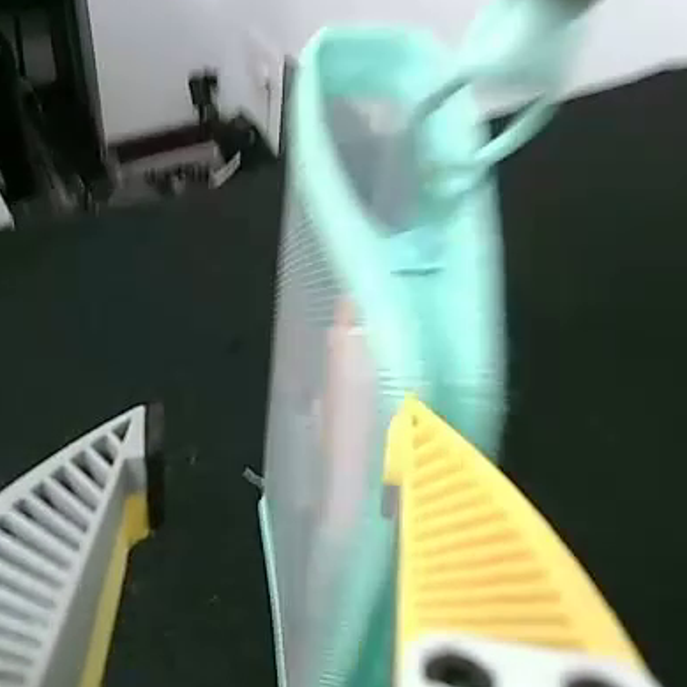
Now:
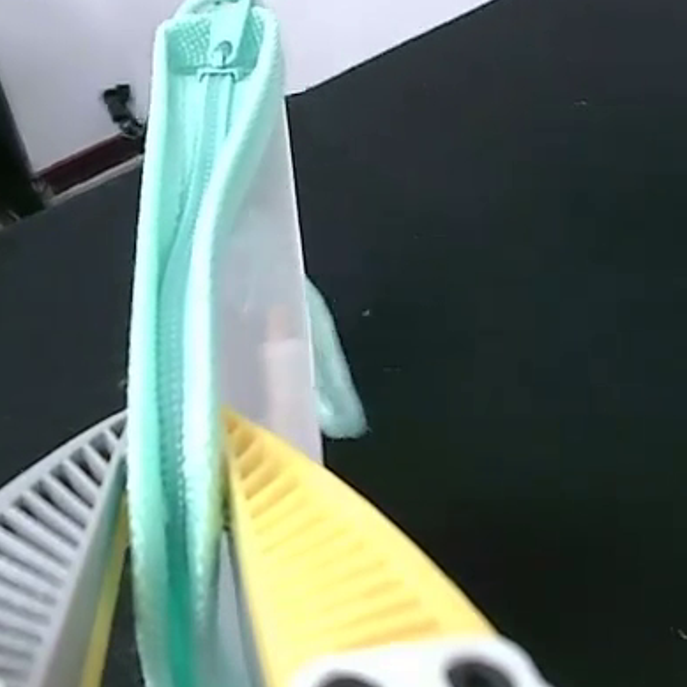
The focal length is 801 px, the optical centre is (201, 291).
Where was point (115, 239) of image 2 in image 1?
[198, 249]
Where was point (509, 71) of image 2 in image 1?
[626, 163]
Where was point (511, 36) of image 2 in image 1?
[633, 125]
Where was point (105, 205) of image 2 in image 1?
[192, 212]
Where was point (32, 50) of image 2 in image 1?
[131, 18]
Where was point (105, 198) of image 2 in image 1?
[194, 204]
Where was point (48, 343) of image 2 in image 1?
[116, 342]
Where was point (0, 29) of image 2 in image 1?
out of view
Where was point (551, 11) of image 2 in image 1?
[679, 108]
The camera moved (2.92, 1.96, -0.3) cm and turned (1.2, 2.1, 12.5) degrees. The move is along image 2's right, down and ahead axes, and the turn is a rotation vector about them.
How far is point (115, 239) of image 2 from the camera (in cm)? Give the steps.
In image 1: (198, 249)
Lens distortion: small
Corrected for the turn = (198, 249) rotated by (-1.2, -2.1, -12.5) degrees = (162, 270)
Shift in x = 162 − 115 = 47 px
Pixels from centre = 162 − 201 = -39 px
Depth = (focal length × move right − pixels from centre × move ahead) / shift = (801 × 2.92 − (-39) × (-0.3)) / 47 = (2338.92 − 11.7) / 47 = 2327.22 / 47 = 49.5 cm
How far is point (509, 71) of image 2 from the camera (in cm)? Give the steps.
In image 1: (626, 163)
Lens distortion: small
Corrected for the turn = (626, 163) rotated by (-1.2, -2.1, -12.5) degrees = (553, 98)
Shift in x = 553 − 509 = 44 px
Pixels from centre = 553 − 201 = 352 px
Depth = (focal length × move right − pixels from centre × move ahead) / shift = (801 × 2.92 − 352 × (-0.3)) / 44 = (2338.92 − (-105.6)) / 44 = 2444.52 / 44 = 55.6 cm
